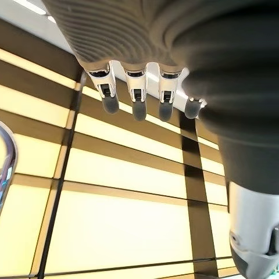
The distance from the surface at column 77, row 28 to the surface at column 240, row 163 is 75 mm.
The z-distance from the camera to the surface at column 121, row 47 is 75 mm.
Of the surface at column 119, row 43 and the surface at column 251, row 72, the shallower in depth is the surface at column 251, row 72.
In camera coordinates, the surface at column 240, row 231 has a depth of 74 mm.
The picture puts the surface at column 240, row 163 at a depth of 61 mm.
